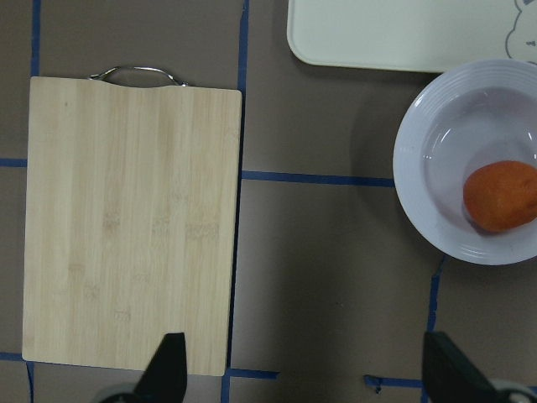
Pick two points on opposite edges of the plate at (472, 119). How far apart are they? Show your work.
Actual size ≈ 21.3 cm
Opposite edges: (464, 64), (464, 260)
Size in pixels = 260 − 64 = 196 px
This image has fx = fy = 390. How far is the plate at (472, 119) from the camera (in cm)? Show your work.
Depth = focal length × actual size ÷ size in pixels = 390 × 21.3 ÷ 196 = 42.4 cm
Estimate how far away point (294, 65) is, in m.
0.45
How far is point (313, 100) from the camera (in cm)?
44.8
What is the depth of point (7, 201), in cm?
45.3
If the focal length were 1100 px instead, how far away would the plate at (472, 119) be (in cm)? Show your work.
Depth = focal length × actual size ÷ size in pixels = 1100 × 21.3 ÷ 196 = 119.5 cm
